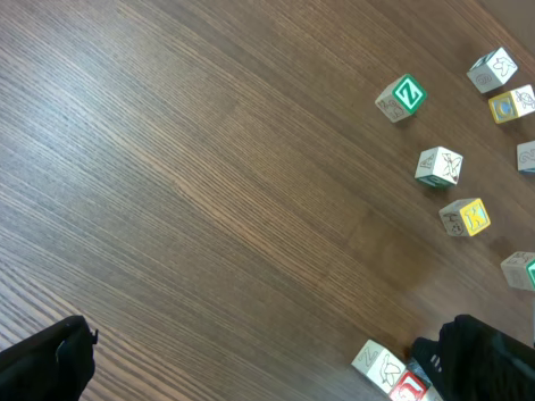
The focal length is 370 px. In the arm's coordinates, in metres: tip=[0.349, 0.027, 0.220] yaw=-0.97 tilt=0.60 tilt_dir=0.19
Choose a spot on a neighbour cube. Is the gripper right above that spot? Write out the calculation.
Neighbour cube: at (494, 68)
Spot straight below the gripper: (199, 267)
Offset right in the picture ≈ 0.298 m
Offset up in the picture ≈ 0.205 m
Picture right, in the arm's axes = (cos(yaw), sin(yaw)) = (cos(-0.97), sin(-0.97)) = (0.565, -0.825)
Picture up, in the arm's axes = (-sin(yaw), cos(yaw)) = (0.825, 0.565)
Move = offset right × picture right + offset up × picture up = 0.298 × (0.565, -0.825) + 0.205 × (0.825, 0.565) = (0.337, -0.130) m
New position = tip + move = (0.349, 0.027) + (0.337, -0.130) = (0.686, -0.103) m
Distance to move = √(0.337² + (-0.130)²) = 0.361 m
Lined up (within 0.02 m)? 0.361 ≥ 0.02, so no
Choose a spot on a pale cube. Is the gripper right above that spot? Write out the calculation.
Pale cube: at (439, 163)
Spot straight below the gripper: (199, 267)
Offset right in the picture ≈ 0.225 m
Offset up in the picture ≈ 0.099 m
Picture right, in the arm's axes = (cos(yaw), sin(yaw)) = (cos(-0.97), sin(-0.97)) = (0.565, -0.825)
Picture up, in the arm's axes = (-sin(yaw), cos(yaw)) = (0.825, 0.565)
Move = offset right × picture right + offset up × picture up = 0.225 × (0.565, -0.825) + 0.099 × (0.825, 0.565) = (0.209, -0.130) m
New position = tip + move = (0.349, 0.027) + (0.209, -0.130) = (0.558, -0.103) m
Distance to move = √(0.209² + (-0.130)²) = 0.246 m
Lined up (within 0.02 m)? 0.246 ≥ 0.02, so no
